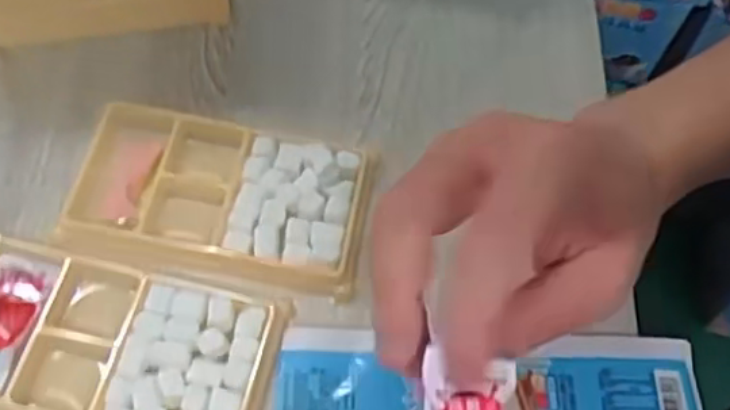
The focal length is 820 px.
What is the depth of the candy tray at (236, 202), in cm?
37.4
